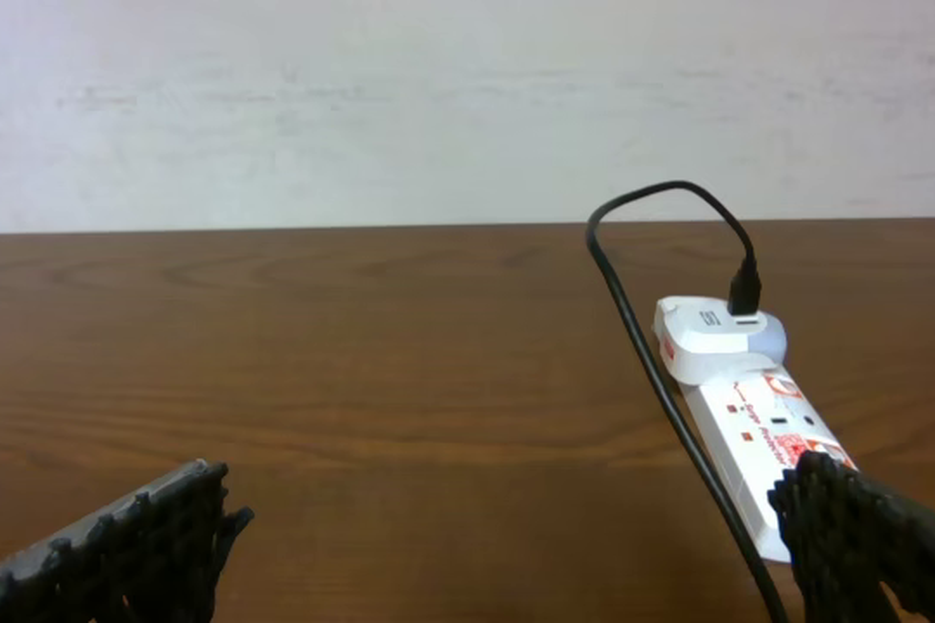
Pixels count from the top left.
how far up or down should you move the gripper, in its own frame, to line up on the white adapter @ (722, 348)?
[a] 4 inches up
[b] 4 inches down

[b] 4 inches down

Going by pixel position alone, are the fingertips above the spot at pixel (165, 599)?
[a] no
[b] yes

[b] yes

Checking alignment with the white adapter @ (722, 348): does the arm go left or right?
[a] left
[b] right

[b] right

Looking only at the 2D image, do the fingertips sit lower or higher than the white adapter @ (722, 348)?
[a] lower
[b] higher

[a] lower

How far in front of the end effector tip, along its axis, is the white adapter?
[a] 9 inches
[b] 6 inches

[a] 9 inches

